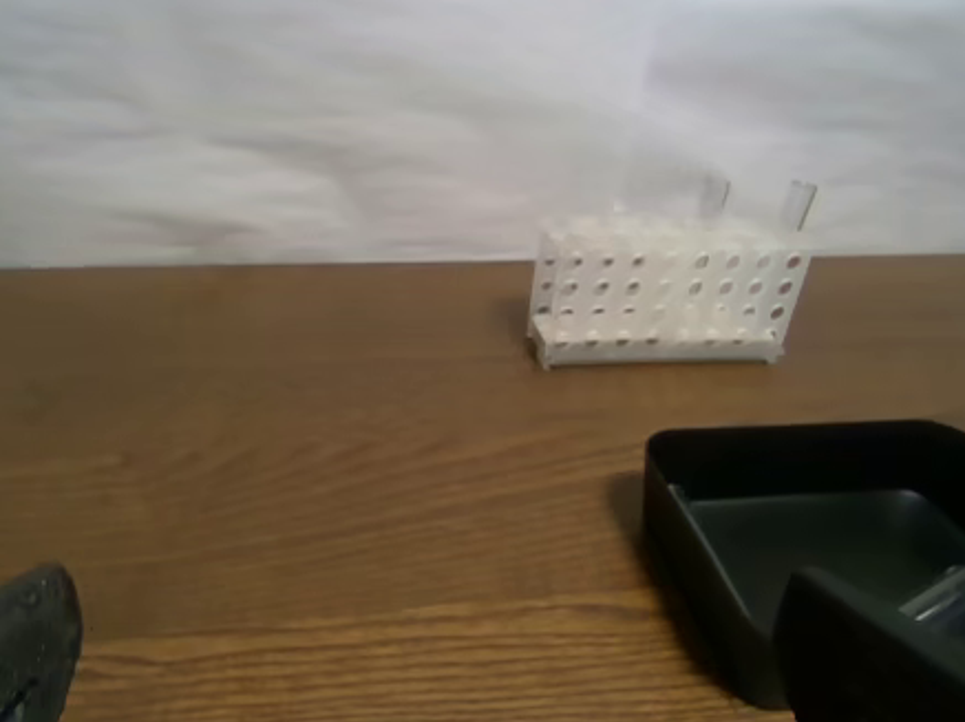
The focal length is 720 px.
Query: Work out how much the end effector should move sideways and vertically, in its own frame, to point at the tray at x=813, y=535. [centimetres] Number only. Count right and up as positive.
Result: [18.6, -17.3]
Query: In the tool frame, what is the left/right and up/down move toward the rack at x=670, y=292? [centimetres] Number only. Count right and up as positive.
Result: [14.4, -11.0]
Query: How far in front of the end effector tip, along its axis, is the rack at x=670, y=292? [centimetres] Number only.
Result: 39.2
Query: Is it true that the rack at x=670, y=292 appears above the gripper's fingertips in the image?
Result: yes
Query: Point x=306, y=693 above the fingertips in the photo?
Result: no
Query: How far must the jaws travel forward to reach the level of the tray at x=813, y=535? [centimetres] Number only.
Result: 22.4
